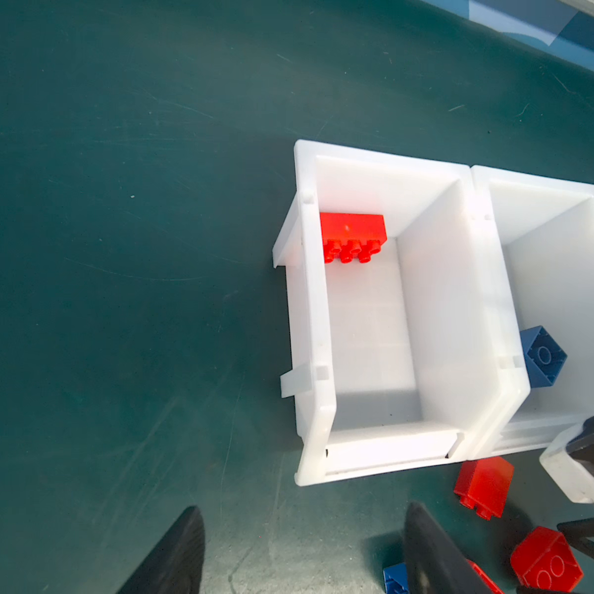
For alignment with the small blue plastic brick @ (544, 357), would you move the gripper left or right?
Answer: The answer is right.
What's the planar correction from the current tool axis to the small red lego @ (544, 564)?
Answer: Go 17.0 cm right and 15.8 cm down.
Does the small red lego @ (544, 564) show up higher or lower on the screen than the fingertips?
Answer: In the picture, the small red lego @ (544, 564) appears lower than the fingertips.
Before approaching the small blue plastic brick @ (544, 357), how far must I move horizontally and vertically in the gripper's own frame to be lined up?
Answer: Shift 18.7 cm right and 5.0 cm down.
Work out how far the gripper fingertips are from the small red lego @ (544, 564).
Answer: 24.3 cm.
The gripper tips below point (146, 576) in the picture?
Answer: No.
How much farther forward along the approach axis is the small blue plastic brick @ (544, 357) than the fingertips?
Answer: That'd be 15.1 cm.
